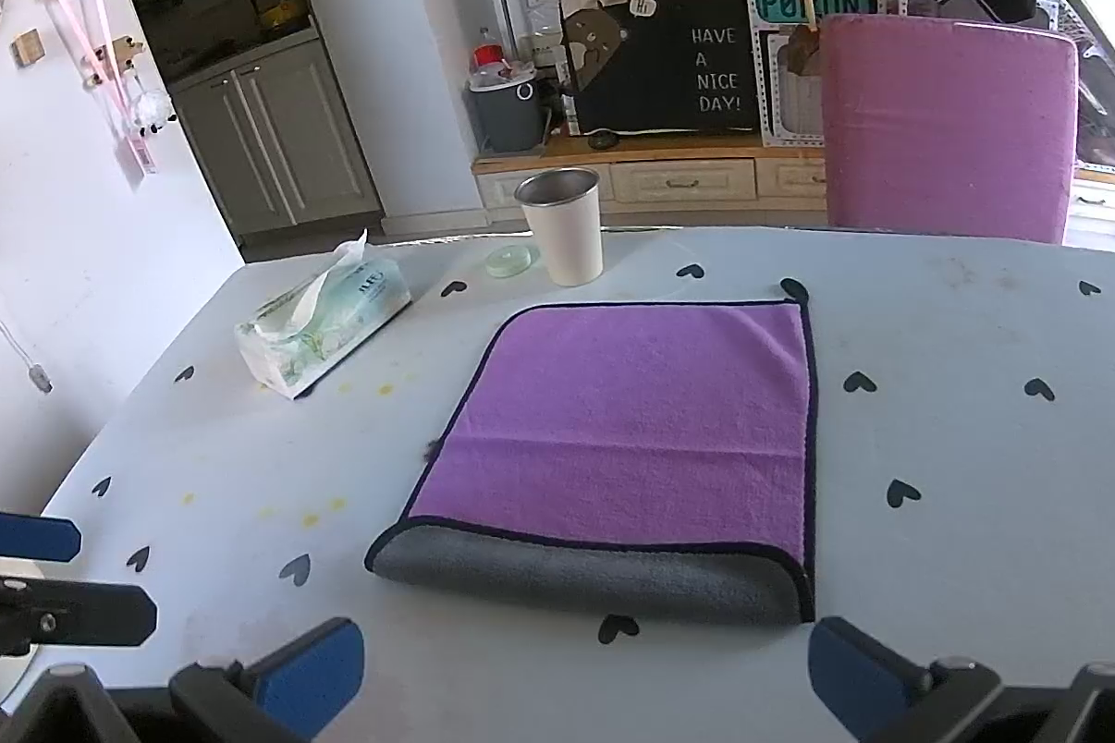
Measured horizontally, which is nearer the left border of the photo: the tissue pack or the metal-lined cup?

the tissue pack

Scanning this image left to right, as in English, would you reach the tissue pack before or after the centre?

before

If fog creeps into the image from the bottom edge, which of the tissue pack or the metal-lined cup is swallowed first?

the tissue pack

